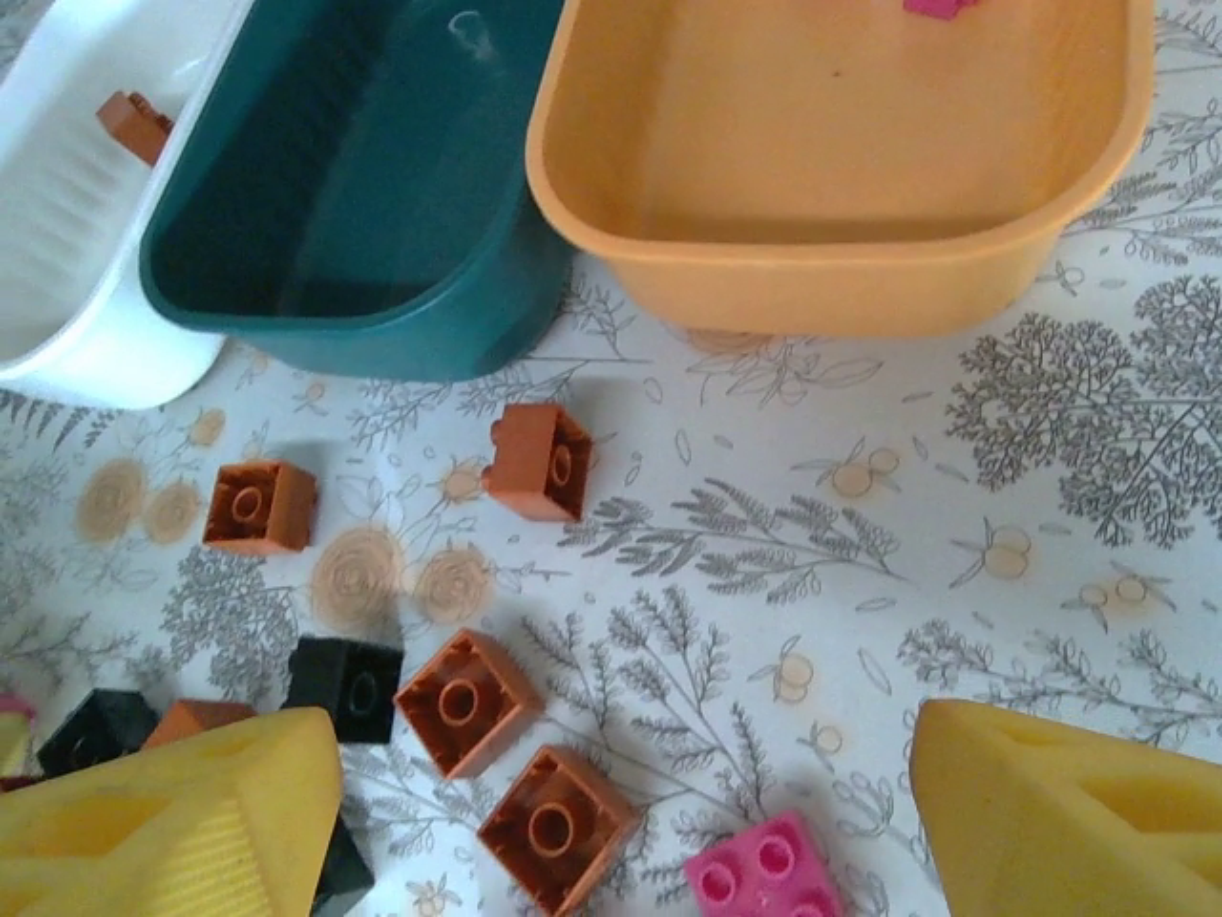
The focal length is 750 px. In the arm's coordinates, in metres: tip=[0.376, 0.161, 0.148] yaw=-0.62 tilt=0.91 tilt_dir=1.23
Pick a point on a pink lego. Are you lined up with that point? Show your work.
Pink lego: pixel (766, 870)
Going straight down, the gripper lands at: (777, 766)
Offset right in the picture ≈ -0.003 m
Offset up in the picture ≈ -0.024 m
Picture right, in the arm's axes = (cos(yaw), sin(yaw)) = (cos(-0.62), sin(-0.62)) = (0.814, -0.581)
Picture up, in the arm's axes = (-sin(yaw), cos(yaw)) = (0.581, 0.814)
Move = offset right * picture right + offset up * picture up = -0.003 * (0.814, -0.581) + (-0.024) * (0.581, 0.814) = (-0.016, -0.018) m
Target = tip + move = (0.376, 0.161) + (-0.016, -0.018) = (0.360, 0.143) m
Distance to move = sqrt((-0.016)^2 + (-0.018)^2) = 0.024 m
Lined up (within 0.02 m)? 0.024 >= 0.02, so no
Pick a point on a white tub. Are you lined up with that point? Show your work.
White tub: pixel (83, 339)
Going straight down, the gripper lands at: (777, 766)
Offset right in the picture ≈ -0.234 m
Offset up in the picture ≈ 0.151 m
Picture right, in the arm's axes = (cos(yaw), sin(yaw)) = (cos(-0.62), sin(-0.62)) = (0.814, -0.581)
Picture up, in the arm's axes = (-sin(yaw), cos(yaw)) = (0.581, 0.814)
Move = offset right * picture right + offset up * picture up = -0.234 * (0.814, -0.581) + 0.151 * (0.581, 0.814) = (-0.103, 0.259) m
Target = tip + move = (0.376, 0.161) + (-0.103, 0.259) = (0.273, 0.420) m
Distance to move = sqrt((-0.103)^2 + 0.259^2) = 0.279 m
Lined up (within 0.02 m)? 0.279 >= 0.02, so no
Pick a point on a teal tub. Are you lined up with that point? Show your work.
Teal tub: pixel (346, 224)
Going straight down, the gripper lands at: (777, 766)
Offset right in the picture ≈ -0.172 m
Offset up in the picture ≈ 0.234 m
Picture right, in the arm's axes = (cos(yaw), sin(yaw)) = (cos(-0.62), sin(-0.62)) = (0.814, -0.581)
Picture up, in the arm's axes = (-sin(yaw), cos(yaw)) = (0.581, 0.814)
Move = offset right * picture right + offset up * picture up = -0.172 * (0.814, -0.581) + 0.234 * (0.581, 0.814) = (-0.004, 0.290) m
Target = tip + move = (0.376, 0.161) + (-0.004, 0.290) = (0.372, 0.451) m
Distance to move = sqrt((-0.004)^2 + 0.290^2) = 0.290 m
Lined up (within 0.02 m)? 0.290 >= 0.02, so no
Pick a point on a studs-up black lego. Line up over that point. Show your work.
Studs-up black lego: pixel (111, 725)
Going straight down, the gripper lands at: (777, 766)
Offset right in the picture ≈ -0.227 m
Offset up in the picture ≈ 0.017 m
Picture right, in the arm's axes = (cos(yaw), sin(yaw)) = (cos(-0.62), sin(-0.62)) = (0.814, -0.581)
Picture up, in the arm's axes = (-sin(yaw), cos(yaw)) = (0.581, 0.814)
Move = offset right * picture right + offset up * picture up = -0.227 * (0.814, -0.581) + 0.017 * (0.581, 0.814) = (-0.175, 0.146) m
Target = tip + move = (0.376, 0.161) + (-0.175, 0.146) = (0.201, 0.307) m
Distance to move = sqrt((-0.175)^2 + 0.146^2) = 0.228 m
Lined up before the move (within 0.02 m)? 0.228 >= 0.02, so no
